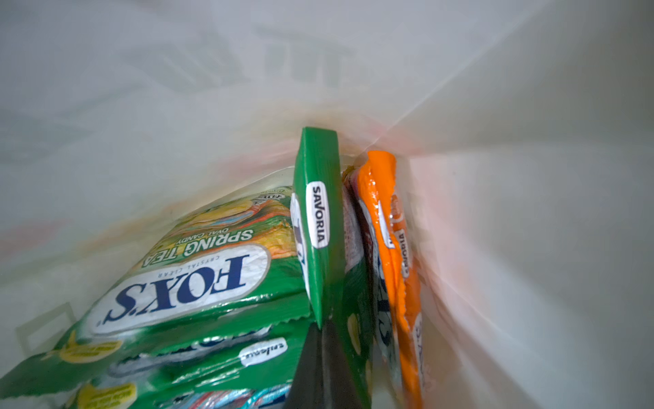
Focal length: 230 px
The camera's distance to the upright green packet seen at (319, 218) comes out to 10 cm.
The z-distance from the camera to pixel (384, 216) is 12 cm.
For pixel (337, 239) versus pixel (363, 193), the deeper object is pixel (363, 193).
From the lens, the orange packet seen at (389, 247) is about 12 cm away.
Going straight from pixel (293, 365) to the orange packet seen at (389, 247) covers 7 cm.
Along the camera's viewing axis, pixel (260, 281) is 13 cm out.
